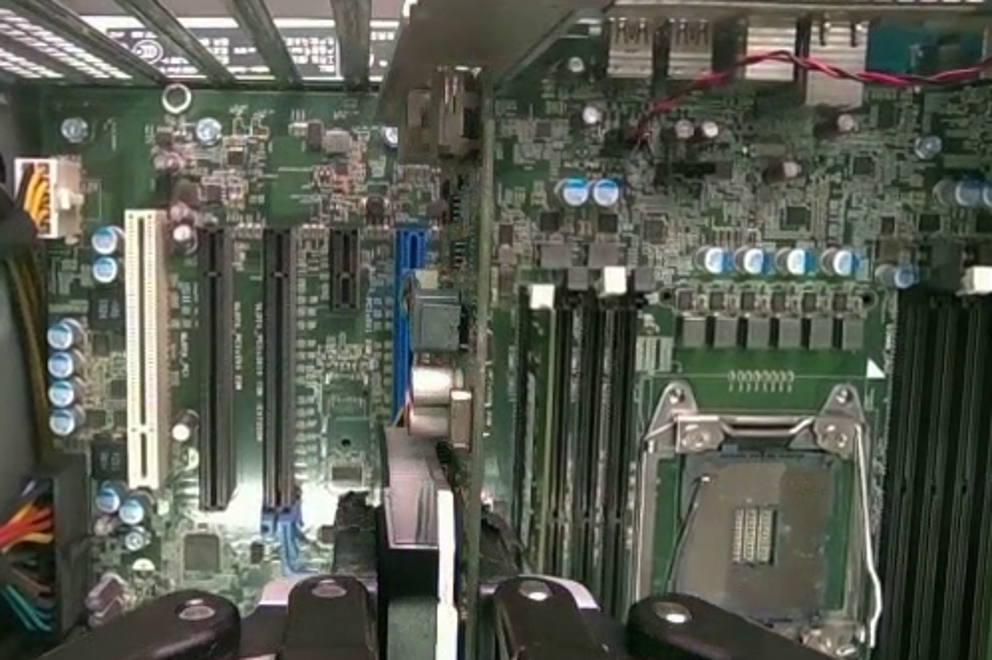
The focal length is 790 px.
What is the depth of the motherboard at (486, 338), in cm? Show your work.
Real size: about 27.7 cm
Endpoints: (51, 305), (897, 371)
Size in the image = sqrt((897 - 51)^2 + (371 - 305)^2) = 849 px
Distance = focal length * real size / size in the image = 790 * 27.7 / 849 = 25.8 cm
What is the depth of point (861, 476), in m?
0.253
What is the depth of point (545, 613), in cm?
10.0
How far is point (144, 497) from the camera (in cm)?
25.3
